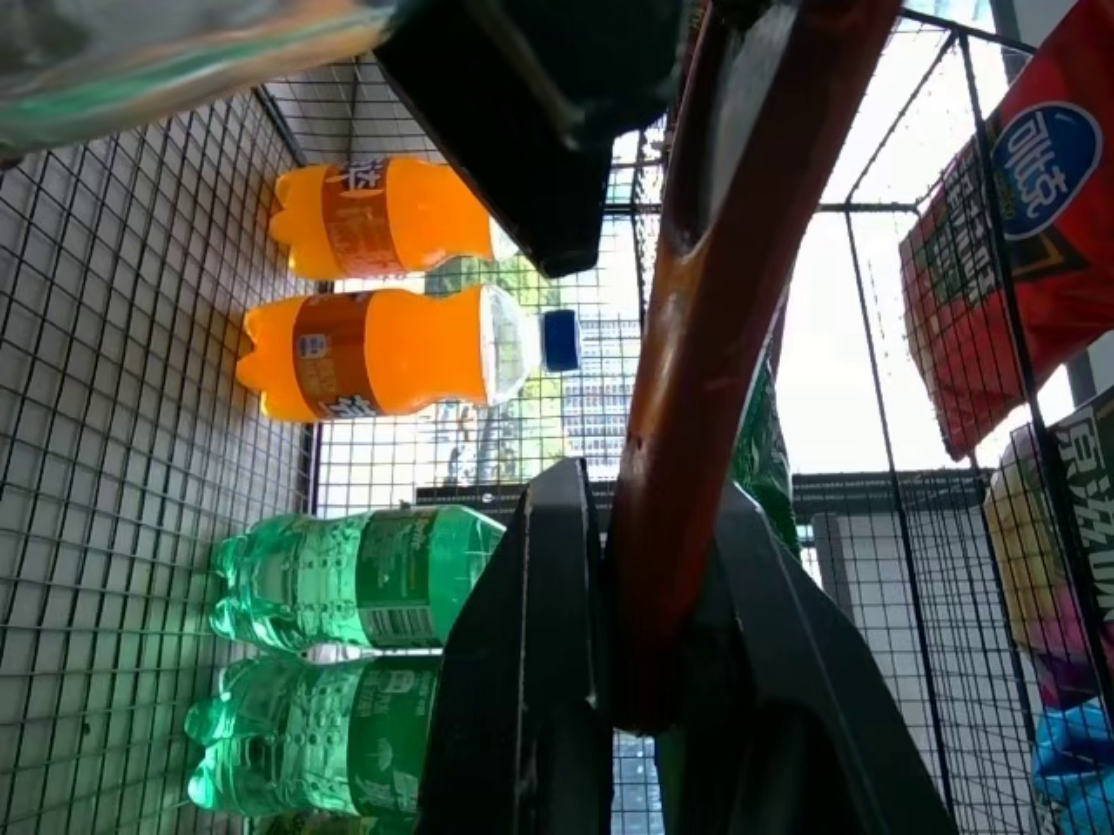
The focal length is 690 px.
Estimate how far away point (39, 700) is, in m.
0.199
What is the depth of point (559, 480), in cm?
8.3
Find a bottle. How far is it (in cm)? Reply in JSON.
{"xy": [380, 352], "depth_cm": 31.3}
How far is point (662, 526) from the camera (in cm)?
6.1
